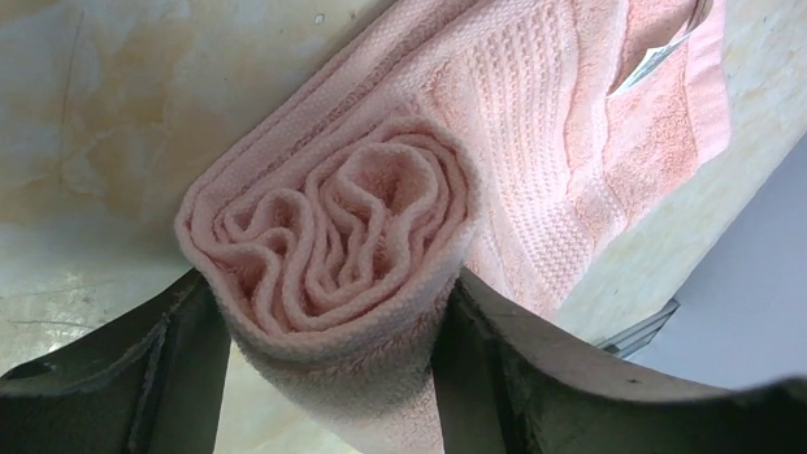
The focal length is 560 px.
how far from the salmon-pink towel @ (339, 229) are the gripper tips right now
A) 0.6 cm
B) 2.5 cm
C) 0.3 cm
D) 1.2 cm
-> B
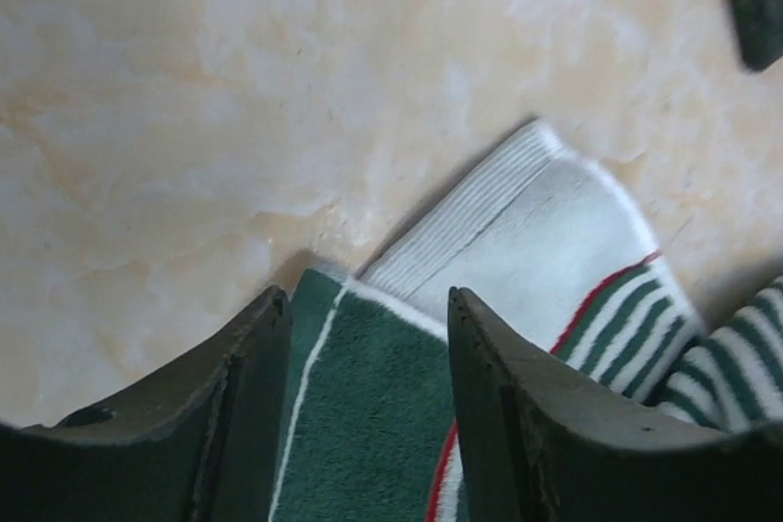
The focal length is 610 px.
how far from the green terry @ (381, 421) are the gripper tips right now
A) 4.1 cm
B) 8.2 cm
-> B
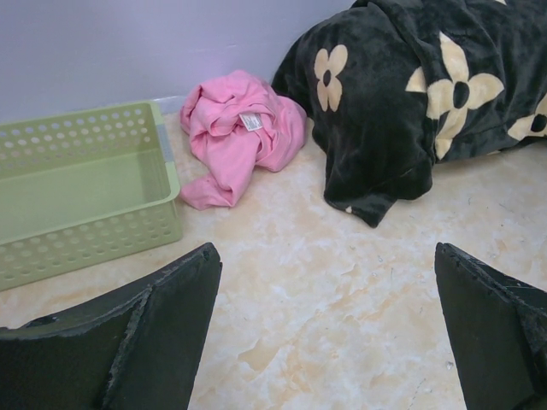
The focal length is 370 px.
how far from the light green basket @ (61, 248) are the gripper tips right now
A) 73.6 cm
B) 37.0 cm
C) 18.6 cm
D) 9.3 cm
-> B
